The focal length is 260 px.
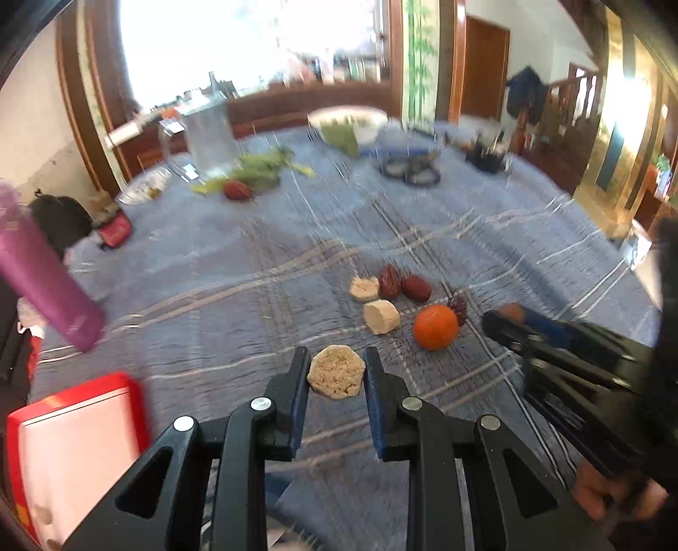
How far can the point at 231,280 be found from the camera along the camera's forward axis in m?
0.238

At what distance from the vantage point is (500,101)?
9.317 ft

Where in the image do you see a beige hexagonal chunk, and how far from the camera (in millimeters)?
(337, 377), 102 millimeters

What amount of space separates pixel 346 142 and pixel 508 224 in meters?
0.291

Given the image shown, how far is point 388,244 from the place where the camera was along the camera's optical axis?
0.259 metres

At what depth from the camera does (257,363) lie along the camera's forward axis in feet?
0.606

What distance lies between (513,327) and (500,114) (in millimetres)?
4901

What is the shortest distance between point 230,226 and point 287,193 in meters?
0.093

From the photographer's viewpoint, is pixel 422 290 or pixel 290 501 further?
pixel 422 290

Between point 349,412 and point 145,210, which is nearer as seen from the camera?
point 349,412

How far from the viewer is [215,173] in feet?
1.210

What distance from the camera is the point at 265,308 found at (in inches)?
8.51

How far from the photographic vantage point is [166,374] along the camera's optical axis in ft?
0.575

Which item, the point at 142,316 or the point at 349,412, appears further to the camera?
the point at 142,316

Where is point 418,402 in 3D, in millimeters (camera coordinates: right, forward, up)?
(27, 77, -38)

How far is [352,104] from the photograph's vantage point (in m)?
0.762

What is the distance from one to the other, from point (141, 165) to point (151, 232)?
92.1cm

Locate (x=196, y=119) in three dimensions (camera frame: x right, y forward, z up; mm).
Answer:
(-211, 294, 252)
